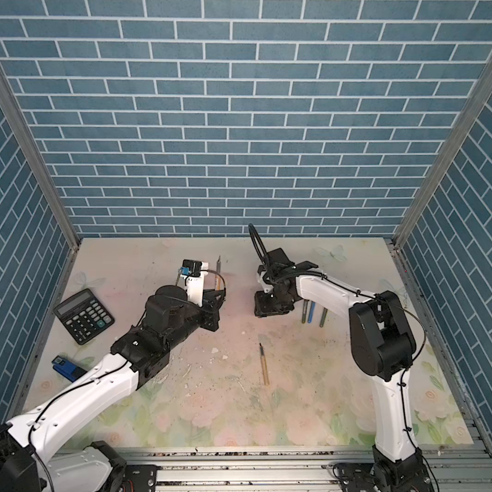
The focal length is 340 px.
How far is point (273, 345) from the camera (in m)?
0.97
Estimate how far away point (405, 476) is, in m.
0.65
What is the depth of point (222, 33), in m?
0.77
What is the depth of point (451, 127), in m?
0.95
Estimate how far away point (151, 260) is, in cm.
118.1
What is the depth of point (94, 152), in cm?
100.2
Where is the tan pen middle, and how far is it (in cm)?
(262, 355), 95.0 cm
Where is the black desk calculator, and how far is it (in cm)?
(82, 314), 100.7 cm
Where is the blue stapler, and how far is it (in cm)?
(61, 365), 90.0 cm
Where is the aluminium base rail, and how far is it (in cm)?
(234, 491), 74.6 cm
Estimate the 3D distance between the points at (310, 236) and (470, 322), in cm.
55.1
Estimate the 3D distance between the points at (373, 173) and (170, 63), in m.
0.67
